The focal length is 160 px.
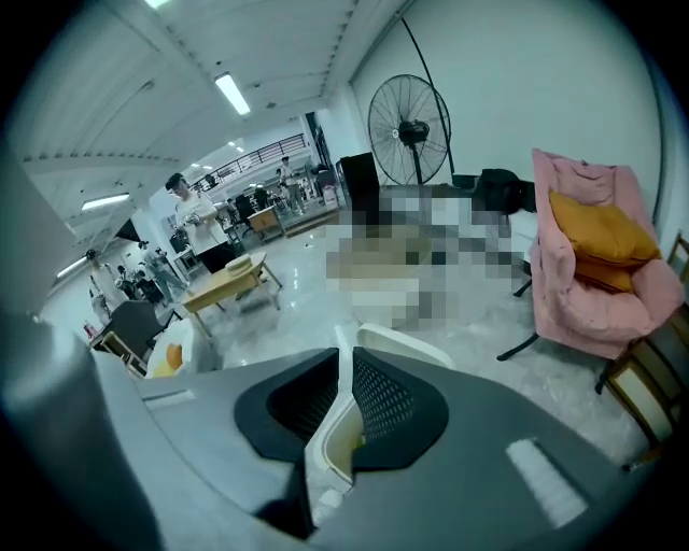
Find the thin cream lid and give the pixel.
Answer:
(333, 437)

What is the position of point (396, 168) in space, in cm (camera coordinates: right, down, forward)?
(42.5, -84.3, 117.6)

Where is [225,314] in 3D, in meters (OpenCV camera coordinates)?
(-1.402, 0.518, 1.626)

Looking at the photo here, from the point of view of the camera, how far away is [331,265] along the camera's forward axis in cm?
186.2

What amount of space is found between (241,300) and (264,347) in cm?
98.7

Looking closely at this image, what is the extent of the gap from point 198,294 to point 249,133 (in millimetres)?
4833

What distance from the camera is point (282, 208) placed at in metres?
4.439

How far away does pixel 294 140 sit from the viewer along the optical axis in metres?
4.189

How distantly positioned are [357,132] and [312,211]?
2.180 m

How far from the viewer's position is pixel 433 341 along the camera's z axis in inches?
30.36

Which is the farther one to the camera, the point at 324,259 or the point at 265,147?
the point at 265,147

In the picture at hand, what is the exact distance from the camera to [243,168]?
13.303ft

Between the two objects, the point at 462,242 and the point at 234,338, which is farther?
the point at 462,242

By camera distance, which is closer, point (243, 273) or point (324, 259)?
point (243, 273)

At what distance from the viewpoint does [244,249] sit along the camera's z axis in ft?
13.598

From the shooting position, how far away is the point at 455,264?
47.93 inches

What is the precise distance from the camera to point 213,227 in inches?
61.49

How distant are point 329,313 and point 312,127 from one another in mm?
5589
